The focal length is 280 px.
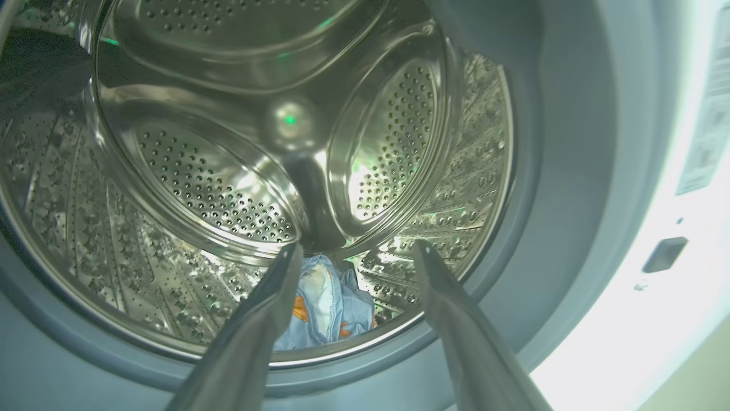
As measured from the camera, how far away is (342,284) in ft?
1.114

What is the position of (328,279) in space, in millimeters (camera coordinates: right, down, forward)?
(-40, 96, 332)

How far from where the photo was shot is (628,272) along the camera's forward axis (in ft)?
0.398

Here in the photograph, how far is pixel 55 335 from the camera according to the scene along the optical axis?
0.492 feet

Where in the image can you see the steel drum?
(199,172)

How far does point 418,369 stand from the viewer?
216 millimetres

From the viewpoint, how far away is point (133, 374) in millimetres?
179

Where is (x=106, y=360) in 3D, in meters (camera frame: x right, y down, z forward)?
(-0.164, 0.104, 0.171)

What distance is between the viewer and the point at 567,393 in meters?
0.176

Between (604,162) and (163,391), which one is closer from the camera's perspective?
(604,162)

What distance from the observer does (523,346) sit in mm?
158

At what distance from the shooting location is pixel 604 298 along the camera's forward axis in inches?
5.06

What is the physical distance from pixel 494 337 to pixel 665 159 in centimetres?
9.3

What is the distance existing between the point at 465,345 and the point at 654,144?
0.097 m

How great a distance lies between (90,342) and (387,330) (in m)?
0.224

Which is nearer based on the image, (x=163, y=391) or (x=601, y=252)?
(x=601, y=252)

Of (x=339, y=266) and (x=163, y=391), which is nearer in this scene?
(x=163, y=391)

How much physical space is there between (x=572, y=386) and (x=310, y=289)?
0.819 feet

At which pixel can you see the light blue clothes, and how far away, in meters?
[325, 309], 0.310 meters
